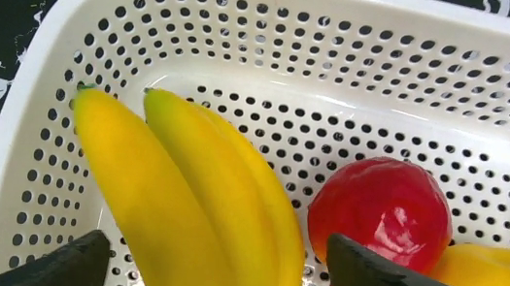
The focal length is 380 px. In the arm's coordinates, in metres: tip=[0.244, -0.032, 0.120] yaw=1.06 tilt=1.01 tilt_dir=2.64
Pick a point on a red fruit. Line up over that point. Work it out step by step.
Red fruit: at (384, 202)
Going straight down, the gripper lands at: (219, 245)
Gap right in the image ≈ 0.082 m
Gap up in the image ≈ 0.023 m
Image right, in the arm's axes = (cos(yaw), sin(yaw)) = (cos(1.06), sin(1.06)) = (0.489, 0.872)
Image up, in the arm's axes = (-sin(yaw), cos(yaw)) = (-0.872, 0.489)
Move = gap right · image right + gap up · image up = 0.082 · (0.489, 0.872) + 0.023 · (-0.872, 0.489) = (0.020, 0.083) m
Target = tip + move = (0.244, -0.032) + (0.020, 0.083) = (0.264, 0.051) m
Distance to move = √(0.020² + 0.083²) = 0.085 m
Lined up before the move (within 0.02 m)? 0.085 ≥ 0.02, so no
